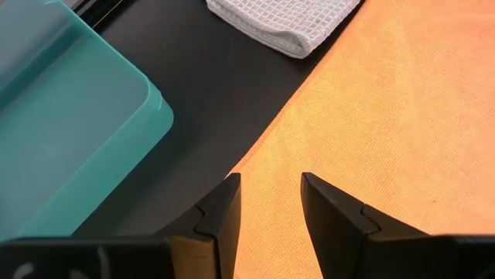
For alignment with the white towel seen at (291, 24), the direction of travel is right.
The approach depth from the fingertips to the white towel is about 17.1 cm.
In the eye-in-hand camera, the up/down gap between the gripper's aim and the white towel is 8.0 cm up.
